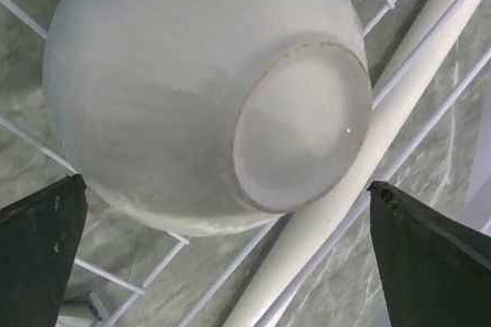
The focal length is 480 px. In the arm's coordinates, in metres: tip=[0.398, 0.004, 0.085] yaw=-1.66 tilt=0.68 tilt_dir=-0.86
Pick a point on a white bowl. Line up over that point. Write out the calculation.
White bowl: pixel (208, 83)
Where the gripper would land: (224, 189)
Gap right in the picture ≈ -0.010 m
Gap up in the picture ≈ 0.039 m
Picture right, in the arm's axes = (cos(yaw), sin(yaw)) = (cos(-1.66), sin(-1.66)) = (-0.089, -0.996)
Picture up, in the arm's axes = (-sin(yaw), cos(yaw)) = (0.996, -0.089)
Move = gap right × picture right + gap up × picture up = -0.010 × (-0.089, -0.996) + 0.039 × (0.996, -0.089) = (0.040, 0.006) m
Target = tip + move = (0.398, 0.004) + (0.040, 0.006) = (0.438, 0.010) m
Distance to move = √(0.040² + 0.006²) = 0.040 m
Lined up to begin with (within 0.02 m)? 0.040 ≥ 0.02, so no
